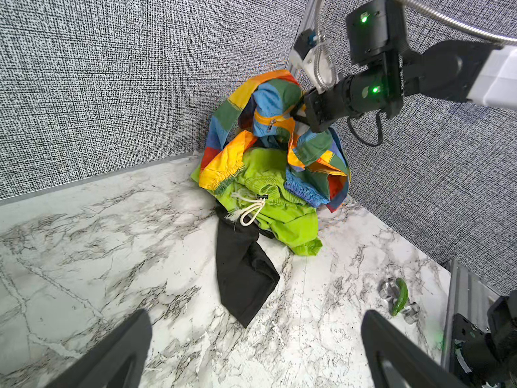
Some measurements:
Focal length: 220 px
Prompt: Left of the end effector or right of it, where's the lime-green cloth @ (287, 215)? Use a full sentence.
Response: With respect to the fingers, the lime-green cloth @ (287, 215) is located on the right.

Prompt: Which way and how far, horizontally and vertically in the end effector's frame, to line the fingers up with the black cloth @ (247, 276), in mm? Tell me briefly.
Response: Shift 9 millimetres to the left and 219 millimetres down.

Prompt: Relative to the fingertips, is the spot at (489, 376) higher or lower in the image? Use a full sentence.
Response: The spot at (489, 376) is lower in the image.

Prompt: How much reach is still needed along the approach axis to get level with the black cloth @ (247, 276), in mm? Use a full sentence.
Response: The black cloth @ (247, 276) lies ahead of the gripper tips, along the gripper axis, by 239 millimetres.

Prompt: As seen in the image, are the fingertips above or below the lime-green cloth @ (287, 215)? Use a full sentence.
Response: In the image, the fingertips are below the lime-green cloth @ (287, 215).

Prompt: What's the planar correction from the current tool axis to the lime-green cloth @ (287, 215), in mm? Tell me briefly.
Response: Move 73 millimetres to the right and 157 millimetres down.

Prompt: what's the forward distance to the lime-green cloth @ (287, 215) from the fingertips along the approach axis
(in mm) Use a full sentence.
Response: In the gripper's forward direction, the gap from the tips to the lime-green cloth @ (287, 215) measures 334 millimetres.

